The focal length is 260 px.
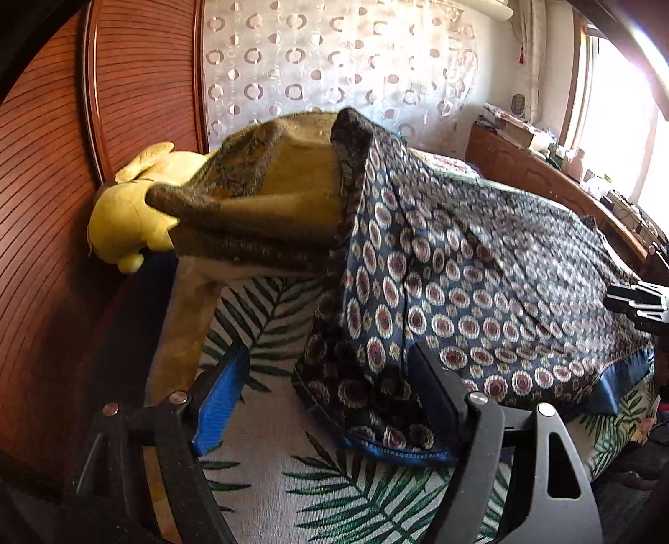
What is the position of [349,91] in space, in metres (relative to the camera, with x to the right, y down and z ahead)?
(0.159, -1.446, 1.567)

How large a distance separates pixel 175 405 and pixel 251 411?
0.056 metres

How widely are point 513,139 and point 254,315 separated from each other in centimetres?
212.5

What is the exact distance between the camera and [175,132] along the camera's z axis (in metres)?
0.732

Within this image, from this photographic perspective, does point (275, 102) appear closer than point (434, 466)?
No

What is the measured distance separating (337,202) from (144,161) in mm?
592

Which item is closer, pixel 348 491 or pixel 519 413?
pixel 519 413

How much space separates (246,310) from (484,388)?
149 millimetres

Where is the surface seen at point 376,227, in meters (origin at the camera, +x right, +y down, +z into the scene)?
(0.027, -0.031, 0.141)

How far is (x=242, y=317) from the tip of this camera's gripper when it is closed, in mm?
59

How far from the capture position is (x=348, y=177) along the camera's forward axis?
0.544ft

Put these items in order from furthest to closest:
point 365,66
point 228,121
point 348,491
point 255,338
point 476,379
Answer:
point 228,121, point 365,66, point 255,338, point 476,379, point 348,491

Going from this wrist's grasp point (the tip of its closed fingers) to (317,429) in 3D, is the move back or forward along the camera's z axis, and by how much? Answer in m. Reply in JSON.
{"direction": "back", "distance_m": 0.020}

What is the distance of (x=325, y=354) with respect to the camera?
118 millimetres

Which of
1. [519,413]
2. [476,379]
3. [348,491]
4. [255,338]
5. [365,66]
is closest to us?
[519,413]

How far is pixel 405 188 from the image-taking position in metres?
0.177

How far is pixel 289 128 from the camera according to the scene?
255 millimetres

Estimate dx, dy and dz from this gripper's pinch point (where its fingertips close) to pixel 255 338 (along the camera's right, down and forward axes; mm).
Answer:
(-42, -2, 14)

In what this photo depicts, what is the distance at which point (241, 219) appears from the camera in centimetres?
14.2

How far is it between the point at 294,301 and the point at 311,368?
5.6 cm

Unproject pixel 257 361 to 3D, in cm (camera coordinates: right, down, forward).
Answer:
(-3.9, 4.4, 13.5)

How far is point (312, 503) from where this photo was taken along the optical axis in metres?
0.084

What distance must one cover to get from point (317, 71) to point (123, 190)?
1763 mm

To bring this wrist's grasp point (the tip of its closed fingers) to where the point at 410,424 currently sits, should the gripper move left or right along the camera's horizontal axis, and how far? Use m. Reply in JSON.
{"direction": "right", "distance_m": 0.039}

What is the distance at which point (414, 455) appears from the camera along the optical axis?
94mm

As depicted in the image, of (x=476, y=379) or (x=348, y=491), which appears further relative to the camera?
(x=476, y=379)

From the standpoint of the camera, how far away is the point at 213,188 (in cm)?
19.2
